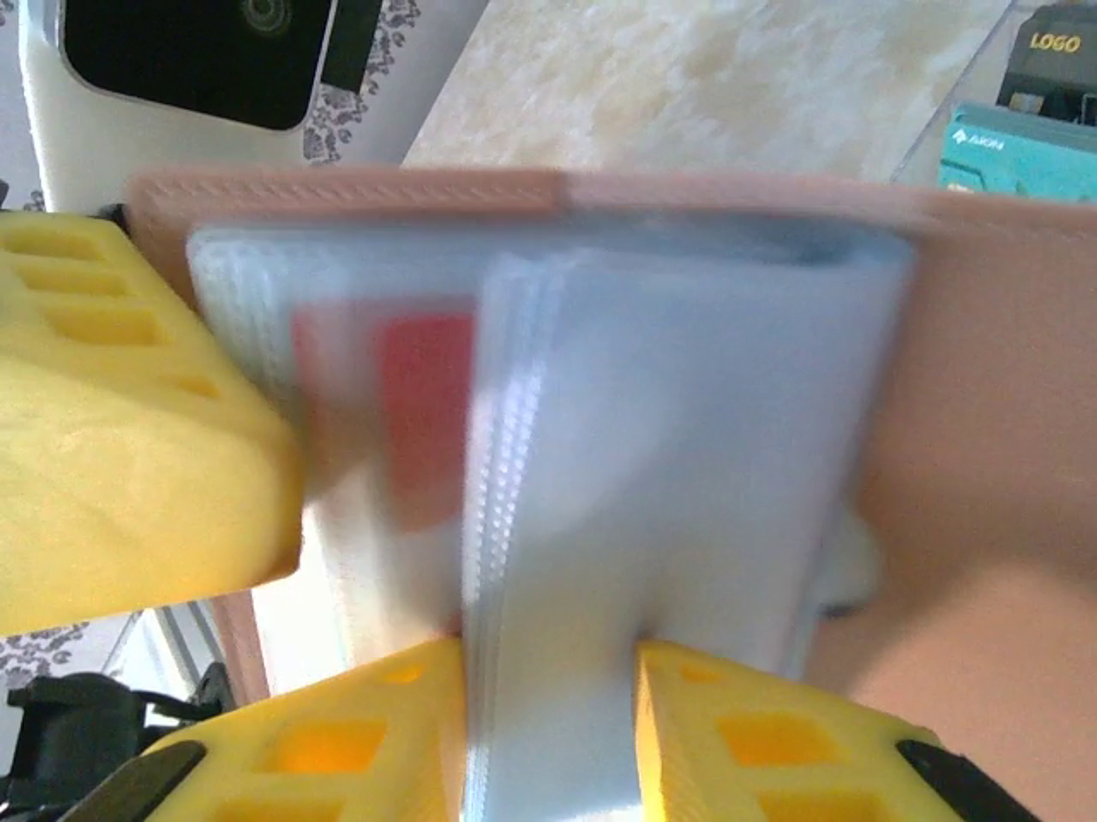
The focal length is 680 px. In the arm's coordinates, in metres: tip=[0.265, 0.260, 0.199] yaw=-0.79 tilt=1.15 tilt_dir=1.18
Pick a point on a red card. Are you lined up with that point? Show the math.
Red card: pixel (420, 411)
Going straight down, the gripper lands at: (553, 672)
Error right in the image ≈ 0.009 m (measured in the arm's xy plane; from this camera angle, the point appears left of the landing spot)
Error up in the image ≈ 0.023 m
Image right, in the arm's axes = (cos(yaw), sin(yaw)) = (cos(-0.79), sin(-0.79)) = (0.704, -0.710)
Image up, in the arm's axes = (-sin(yaw), cos(yaw)) = (0.710, 0.704)
Move = error right * image right + error up * image up = 0.009 * (0.704, -0.710) + 0.023 * (0.710, 0.704) = (0.023, 0.010) m
New position = tip + move = (0.265, 0.260) + (0.023, 0.010) = (0.288, 0.270) m
Distance to move = sqrt(0.023^2 + 0.010^2) = 0.025 m
Lined up (within 0.02 m)? 0.025 >= 0.02, so no
